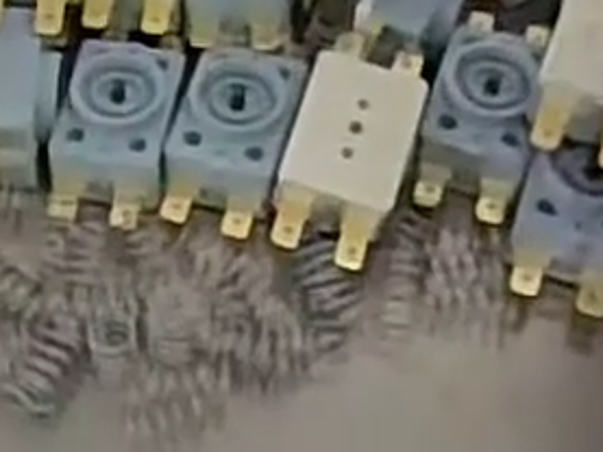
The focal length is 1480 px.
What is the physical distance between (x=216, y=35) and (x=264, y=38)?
12 millimetres

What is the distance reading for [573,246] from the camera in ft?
1.122

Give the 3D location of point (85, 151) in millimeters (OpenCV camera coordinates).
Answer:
(-50, -17, 343)

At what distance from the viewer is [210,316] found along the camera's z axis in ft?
1.095

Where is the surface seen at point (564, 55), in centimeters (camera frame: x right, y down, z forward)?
(5.8, -3.8, 33.9)

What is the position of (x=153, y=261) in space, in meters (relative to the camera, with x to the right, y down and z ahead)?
(-0.034, 0.008, 0.341)

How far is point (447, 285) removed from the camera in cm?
35.0

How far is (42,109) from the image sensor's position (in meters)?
0.344

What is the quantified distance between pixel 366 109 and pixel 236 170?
34mm

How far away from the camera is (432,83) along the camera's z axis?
359 mm

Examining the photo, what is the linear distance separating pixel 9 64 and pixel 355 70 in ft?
0.270

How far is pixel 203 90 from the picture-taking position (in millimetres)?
354

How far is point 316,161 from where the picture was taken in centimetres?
34.1

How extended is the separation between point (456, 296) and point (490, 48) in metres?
0.062

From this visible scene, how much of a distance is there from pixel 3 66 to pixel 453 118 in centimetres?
10.7

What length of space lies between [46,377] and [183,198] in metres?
0.056

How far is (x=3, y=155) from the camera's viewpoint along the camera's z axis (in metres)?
0.340

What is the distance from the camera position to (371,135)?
34.5 centimetres
